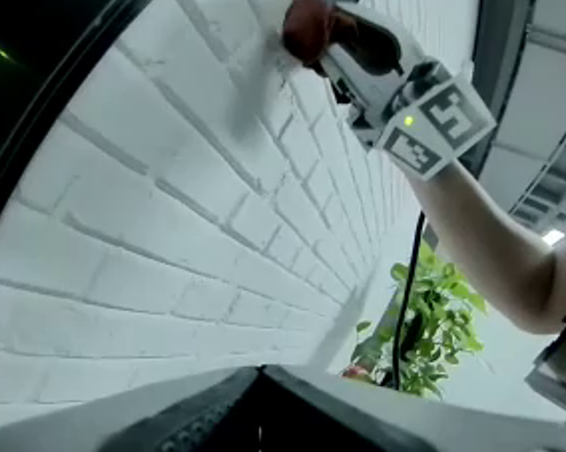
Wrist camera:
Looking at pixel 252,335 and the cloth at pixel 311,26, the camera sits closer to the cloth at pixel 311,26.
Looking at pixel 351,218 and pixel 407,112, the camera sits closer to pixel 407,112.
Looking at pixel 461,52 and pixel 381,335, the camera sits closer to pixel 381,335.
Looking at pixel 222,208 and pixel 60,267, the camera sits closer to pixel 60,267.
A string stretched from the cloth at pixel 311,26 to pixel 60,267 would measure 30.0cm.
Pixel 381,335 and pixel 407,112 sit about 114.9cm from each other.
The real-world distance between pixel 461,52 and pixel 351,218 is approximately 149.1cm.
